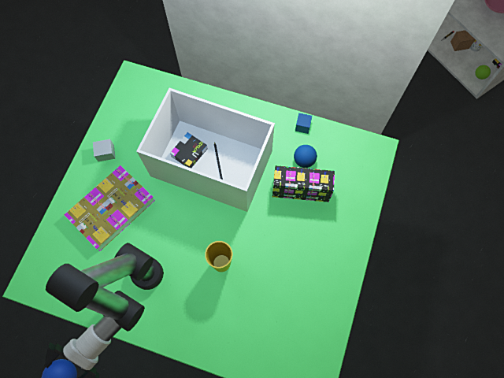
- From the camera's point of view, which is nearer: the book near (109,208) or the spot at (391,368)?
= book near (109,208)
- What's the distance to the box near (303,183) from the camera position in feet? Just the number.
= 4.1
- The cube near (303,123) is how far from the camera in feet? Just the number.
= 4.5
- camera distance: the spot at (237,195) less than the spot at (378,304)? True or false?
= true
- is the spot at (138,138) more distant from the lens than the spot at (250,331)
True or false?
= true
